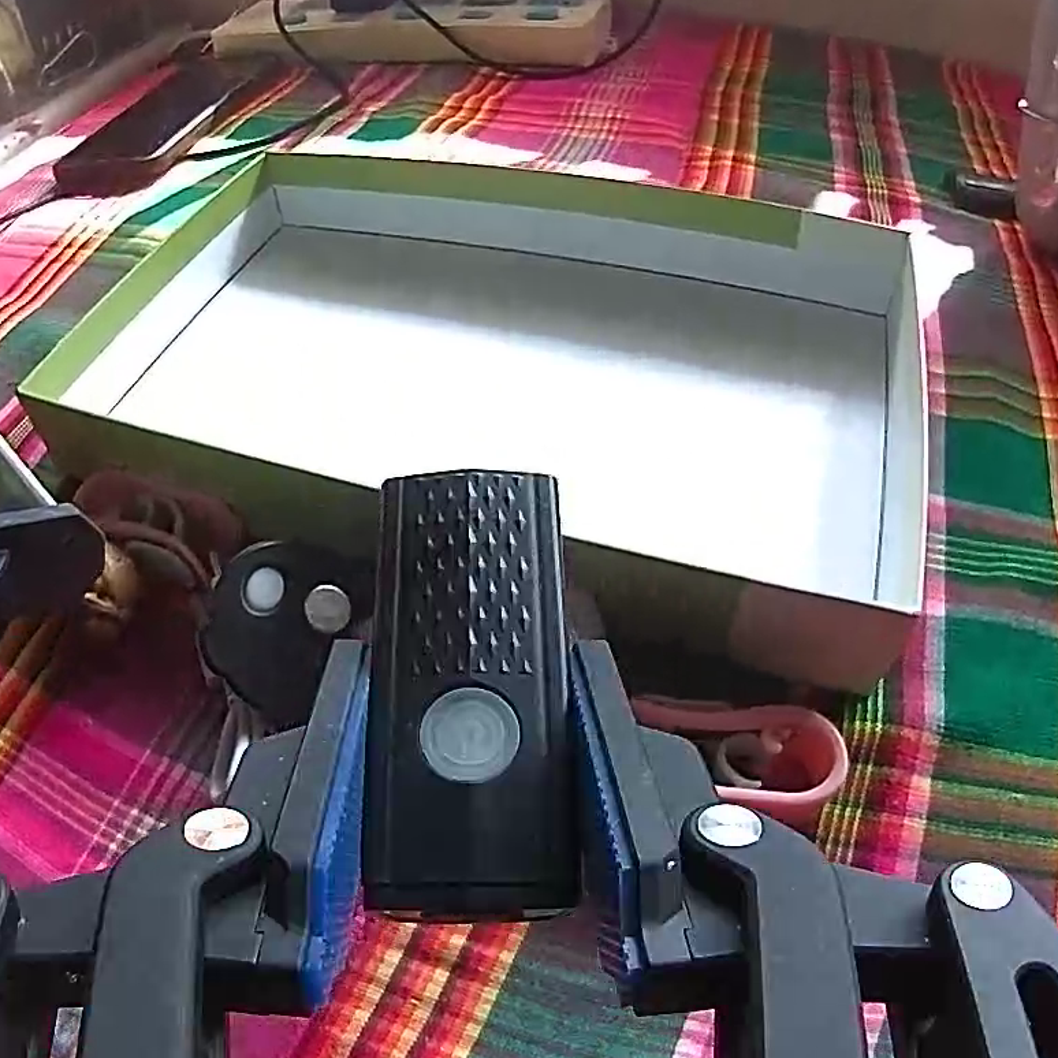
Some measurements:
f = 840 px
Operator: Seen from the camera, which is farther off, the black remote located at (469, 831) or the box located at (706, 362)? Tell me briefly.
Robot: The box, I'd say.
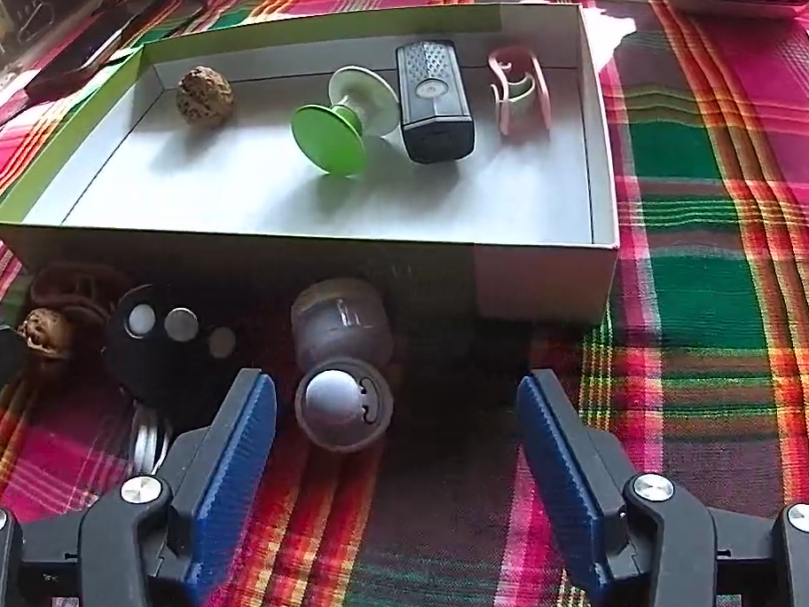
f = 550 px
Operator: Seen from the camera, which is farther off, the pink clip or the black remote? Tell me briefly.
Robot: The pink clip, I'd say.
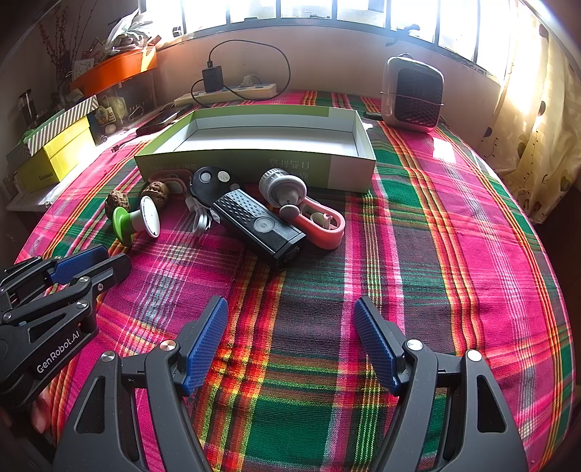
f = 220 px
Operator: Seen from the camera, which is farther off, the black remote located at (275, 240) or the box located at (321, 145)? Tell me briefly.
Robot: The box, I'd say.
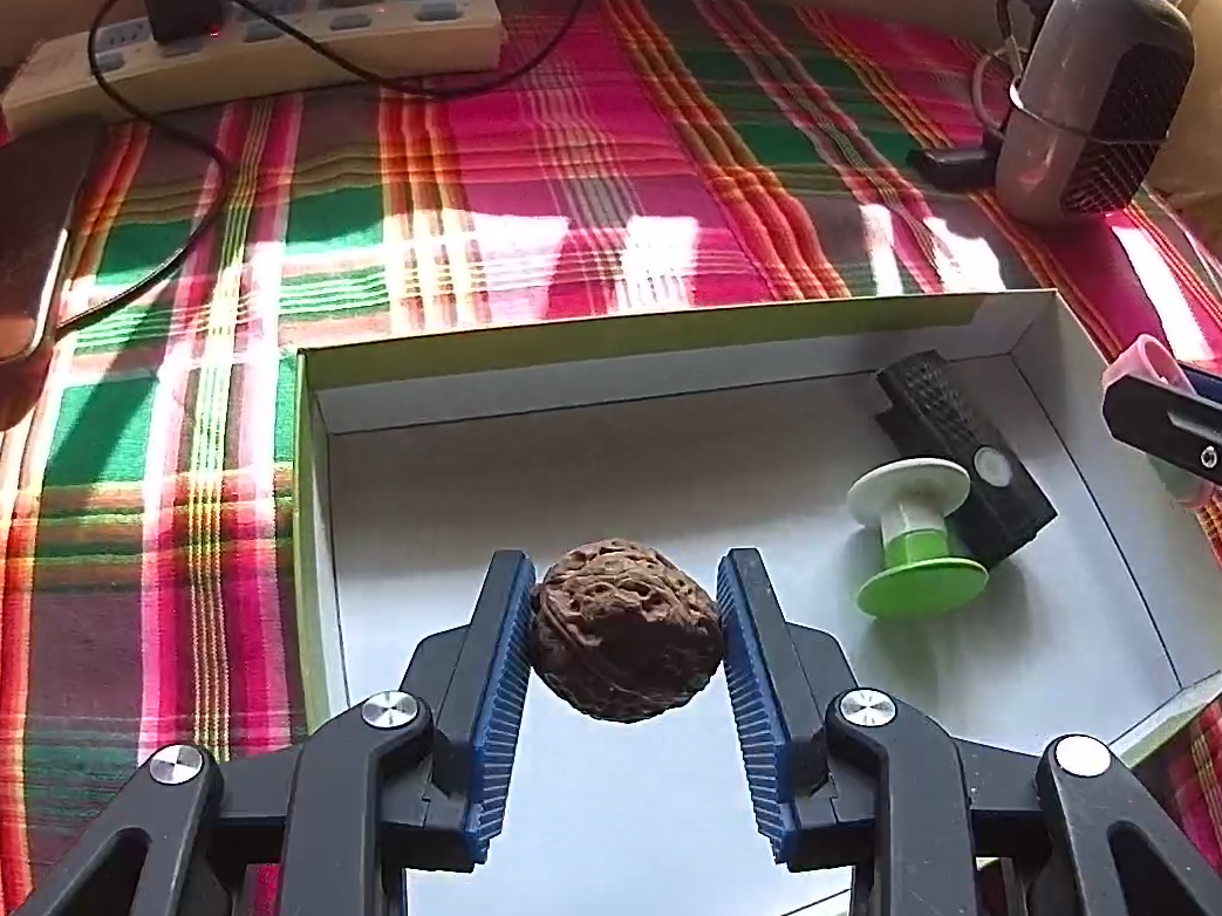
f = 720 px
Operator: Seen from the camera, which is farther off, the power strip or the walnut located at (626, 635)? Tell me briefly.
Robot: The power strip, I'd say.
